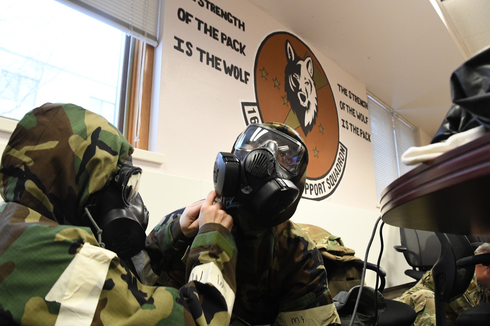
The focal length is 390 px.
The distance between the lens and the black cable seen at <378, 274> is 135.0 centimeters.
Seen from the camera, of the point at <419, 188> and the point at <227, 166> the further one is the point at <227, 166>.
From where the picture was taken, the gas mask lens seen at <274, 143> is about 99.5 centimeters away.
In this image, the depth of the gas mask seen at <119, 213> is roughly 86.4 centimeters.
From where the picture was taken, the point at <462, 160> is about 55.2 centimeters away.
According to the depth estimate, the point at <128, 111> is 186.1 centimeters from the camera.
